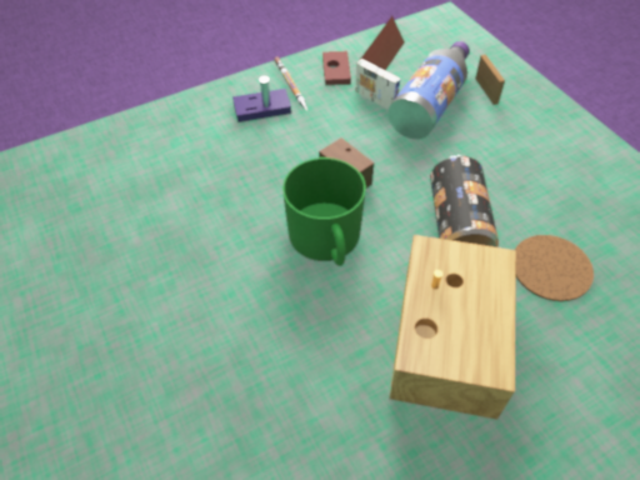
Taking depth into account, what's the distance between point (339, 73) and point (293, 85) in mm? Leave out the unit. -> 75
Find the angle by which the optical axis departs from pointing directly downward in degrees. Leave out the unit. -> 38
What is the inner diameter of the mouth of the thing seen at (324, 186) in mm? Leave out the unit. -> 91
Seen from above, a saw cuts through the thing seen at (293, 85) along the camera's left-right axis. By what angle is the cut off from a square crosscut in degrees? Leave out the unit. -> 21
